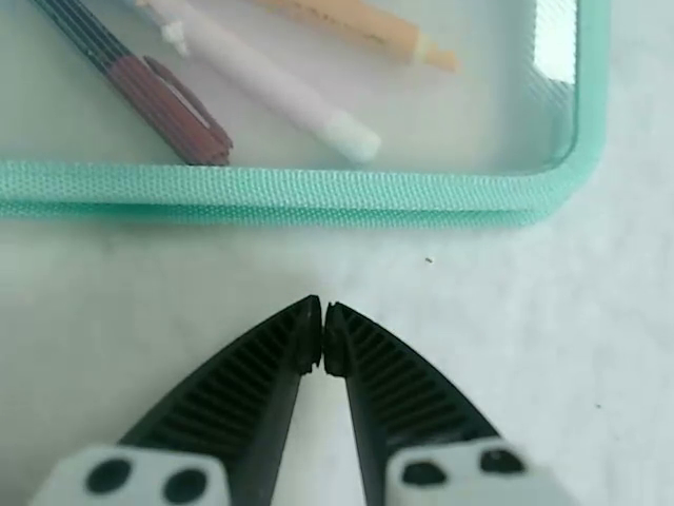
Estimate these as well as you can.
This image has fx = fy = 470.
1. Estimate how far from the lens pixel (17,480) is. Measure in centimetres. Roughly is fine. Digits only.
15
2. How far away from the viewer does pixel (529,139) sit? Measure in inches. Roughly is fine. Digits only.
6
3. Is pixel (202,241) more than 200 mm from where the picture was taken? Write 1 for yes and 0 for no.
0
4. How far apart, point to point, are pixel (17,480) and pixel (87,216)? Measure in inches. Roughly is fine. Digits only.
3
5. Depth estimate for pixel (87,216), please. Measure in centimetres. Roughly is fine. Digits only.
15
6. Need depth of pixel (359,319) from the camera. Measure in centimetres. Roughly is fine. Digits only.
13
